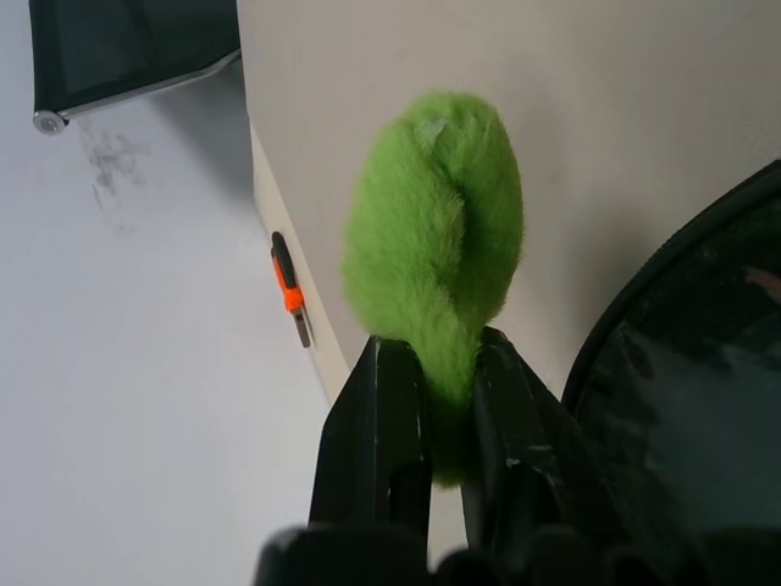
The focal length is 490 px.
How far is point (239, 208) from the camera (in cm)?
81.2
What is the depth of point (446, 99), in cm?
8.1
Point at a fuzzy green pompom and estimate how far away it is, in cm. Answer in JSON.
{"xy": [435, 225], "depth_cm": 7.7}
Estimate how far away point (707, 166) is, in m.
0.11
